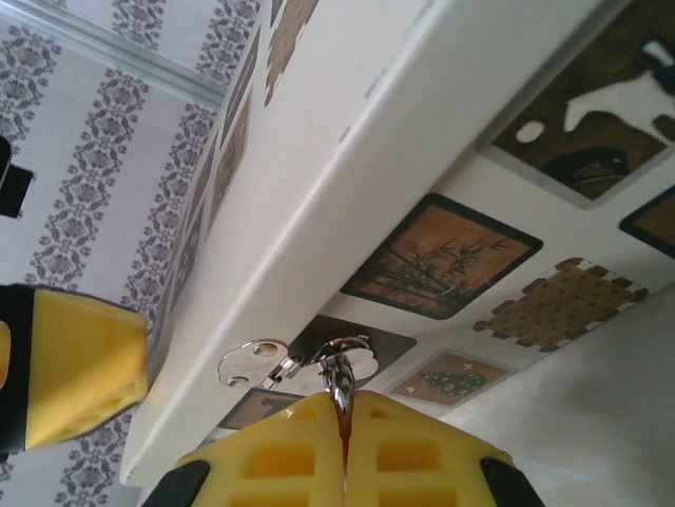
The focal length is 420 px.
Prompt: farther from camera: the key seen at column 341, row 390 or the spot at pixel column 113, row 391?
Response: The spot at pixel column 113, row 391 is further away.

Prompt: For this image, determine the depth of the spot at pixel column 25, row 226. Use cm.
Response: Maybe 62.0 cm.

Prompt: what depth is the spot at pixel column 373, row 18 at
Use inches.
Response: That's 2.2 in.

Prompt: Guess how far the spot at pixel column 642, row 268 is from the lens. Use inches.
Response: Estimated at 3.2 in.

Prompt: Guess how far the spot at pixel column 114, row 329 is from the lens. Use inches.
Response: Estimated at 5.5 in.

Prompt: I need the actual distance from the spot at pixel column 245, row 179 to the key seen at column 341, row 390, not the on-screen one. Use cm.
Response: They're about 5.3 cm apart.

